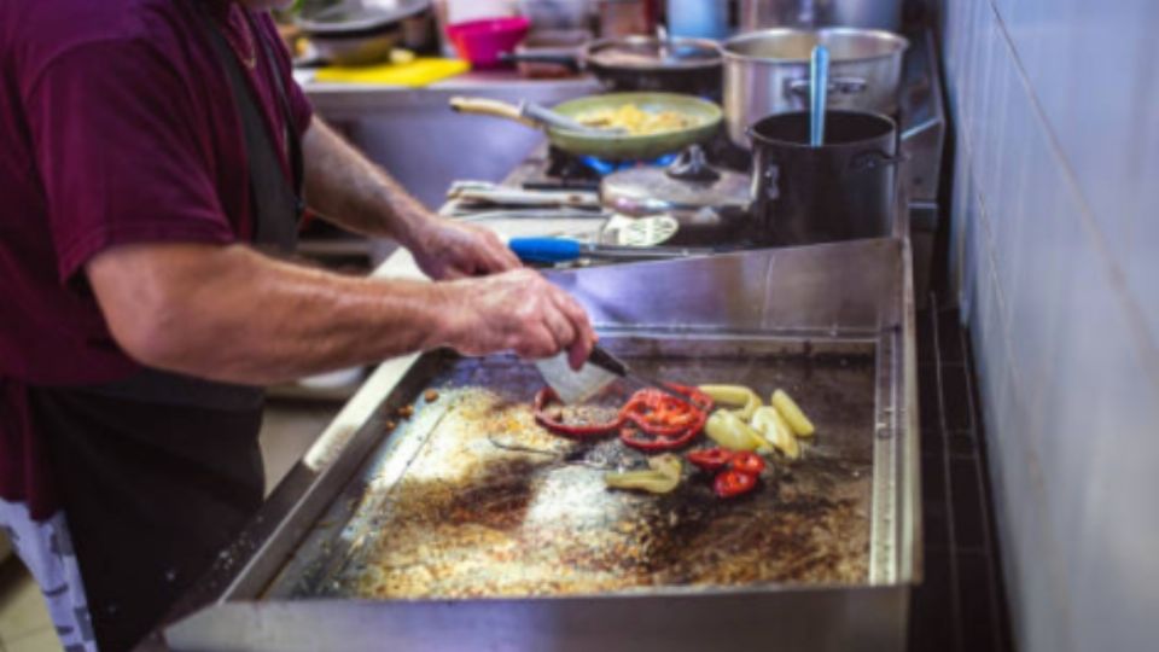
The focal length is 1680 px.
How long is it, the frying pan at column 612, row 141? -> Approximately 48 centimeters
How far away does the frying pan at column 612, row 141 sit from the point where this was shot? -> Approximately 298 centimeters
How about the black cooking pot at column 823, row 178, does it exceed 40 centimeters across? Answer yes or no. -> No
